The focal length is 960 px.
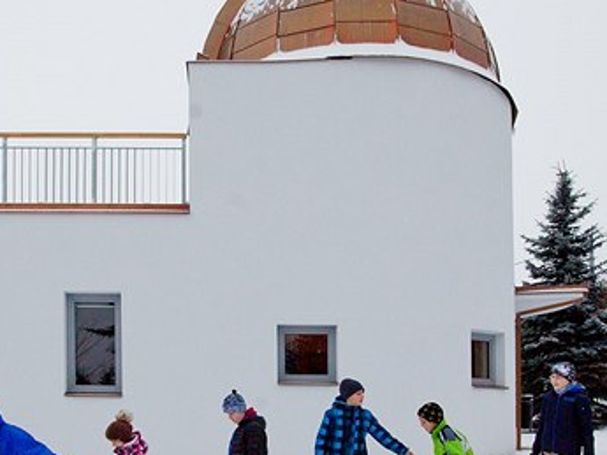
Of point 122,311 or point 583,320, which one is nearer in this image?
point 122,311

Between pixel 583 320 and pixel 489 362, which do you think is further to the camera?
pixel 583 320

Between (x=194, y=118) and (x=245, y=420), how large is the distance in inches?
245

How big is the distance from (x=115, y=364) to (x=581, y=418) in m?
6.83

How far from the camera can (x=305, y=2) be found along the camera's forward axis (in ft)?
50.6

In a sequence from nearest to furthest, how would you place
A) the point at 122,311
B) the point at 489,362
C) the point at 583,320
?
the point at 122,311
the point at 489,362
the point at 583,320

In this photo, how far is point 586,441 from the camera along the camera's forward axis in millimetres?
8494

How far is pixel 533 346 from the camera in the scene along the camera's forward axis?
27.1 meters

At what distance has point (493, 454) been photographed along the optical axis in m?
14.7

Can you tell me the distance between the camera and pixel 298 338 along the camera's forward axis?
13.4 m

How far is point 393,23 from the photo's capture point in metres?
14.7

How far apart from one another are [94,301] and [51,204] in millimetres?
1461

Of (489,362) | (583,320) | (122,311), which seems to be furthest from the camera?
(583,320)

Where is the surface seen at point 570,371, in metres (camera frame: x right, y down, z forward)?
(2.41, 1.30, 8.77)

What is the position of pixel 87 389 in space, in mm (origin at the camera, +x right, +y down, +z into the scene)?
(-2981, 2230, 13019)

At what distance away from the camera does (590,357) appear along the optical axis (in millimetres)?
26569

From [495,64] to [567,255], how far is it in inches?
555

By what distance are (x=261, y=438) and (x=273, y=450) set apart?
16.6ft

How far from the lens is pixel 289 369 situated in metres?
13.3

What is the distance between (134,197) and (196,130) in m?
1.30

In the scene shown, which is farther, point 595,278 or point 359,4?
point 595,278

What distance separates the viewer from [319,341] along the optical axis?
13.5 metres

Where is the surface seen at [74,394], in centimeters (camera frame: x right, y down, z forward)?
(-311, 227, 1284)
